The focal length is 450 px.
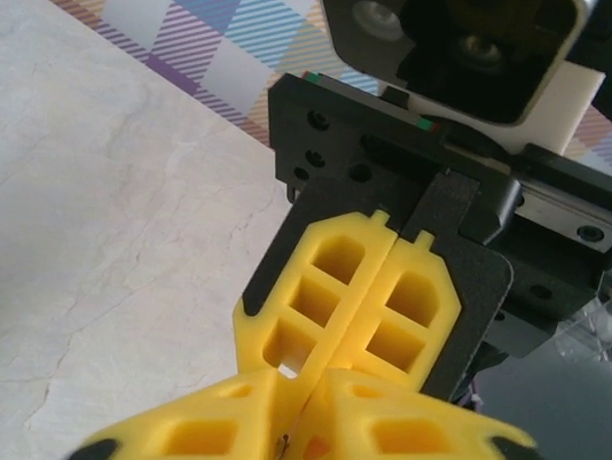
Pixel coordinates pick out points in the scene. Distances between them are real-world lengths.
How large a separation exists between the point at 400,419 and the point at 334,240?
0.045 m

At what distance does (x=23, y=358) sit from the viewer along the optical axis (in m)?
0.298

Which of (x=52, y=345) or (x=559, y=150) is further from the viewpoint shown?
(x=52, y=345)

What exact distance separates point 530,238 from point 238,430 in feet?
0.319

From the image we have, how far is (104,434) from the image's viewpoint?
0.065 m

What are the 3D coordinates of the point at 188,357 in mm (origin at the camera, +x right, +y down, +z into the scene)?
(-96, 104, 367)

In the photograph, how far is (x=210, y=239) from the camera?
0.470 m

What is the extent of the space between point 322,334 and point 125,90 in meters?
0.556

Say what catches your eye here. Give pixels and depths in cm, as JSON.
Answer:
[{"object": "table", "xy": [76, 232], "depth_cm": 38.6}]

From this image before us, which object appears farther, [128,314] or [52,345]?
[128,314]

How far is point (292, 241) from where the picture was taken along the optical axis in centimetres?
10.7

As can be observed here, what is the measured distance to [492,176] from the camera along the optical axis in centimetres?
10.7

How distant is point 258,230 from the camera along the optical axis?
20.55 inches

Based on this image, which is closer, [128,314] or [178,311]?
[128,314]

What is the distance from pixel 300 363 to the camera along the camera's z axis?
0.109 meters

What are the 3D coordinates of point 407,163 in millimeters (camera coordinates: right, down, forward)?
(25, -17, 113)

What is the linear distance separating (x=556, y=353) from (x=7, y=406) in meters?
0.750

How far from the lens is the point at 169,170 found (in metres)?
0.505
